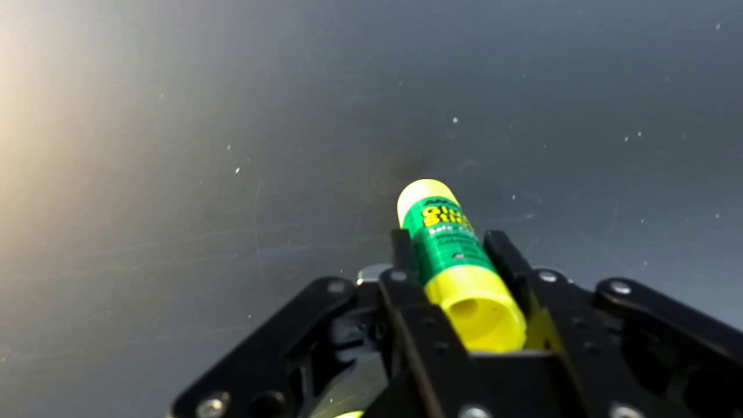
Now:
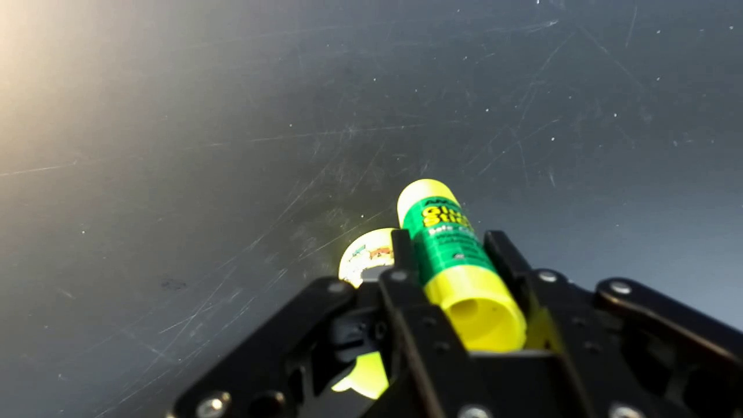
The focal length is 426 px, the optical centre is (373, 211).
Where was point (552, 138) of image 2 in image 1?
hidden
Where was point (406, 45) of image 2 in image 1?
[374, 239]
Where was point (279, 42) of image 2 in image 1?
[236, 239]
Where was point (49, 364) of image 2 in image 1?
out of view
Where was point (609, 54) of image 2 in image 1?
[592, 242]
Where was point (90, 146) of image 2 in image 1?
[21, 344]
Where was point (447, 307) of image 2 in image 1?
moved
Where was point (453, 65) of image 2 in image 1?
hidden
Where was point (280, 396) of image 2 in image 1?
on the gripper
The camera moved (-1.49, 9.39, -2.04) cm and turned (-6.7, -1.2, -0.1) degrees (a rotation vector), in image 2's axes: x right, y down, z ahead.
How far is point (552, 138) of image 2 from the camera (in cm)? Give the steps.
Match in image 1: hidden, so can't triangulate
Depth ≈ 31.2 cm
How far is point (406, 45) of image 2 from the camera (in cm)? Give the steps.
Match in image 1: (374, 239)
Lens distortion: small
Corrected for the turn = (374, 239) rotated by (6.7, 1.2, 0.1) degrees = (383, 189)
Disparity in y = 189 - 45 = 144 px
Pixels from centre = 189 - 211 = -22 px
Depth = (focal length × move down - pixels from centre × move ahead) / disparity = (426 × 9.39 - (-22) × (-2.04)) / 144 = (4000.14 - 44.88) / 144 = 3955.26 / 144 = 27.5 cm
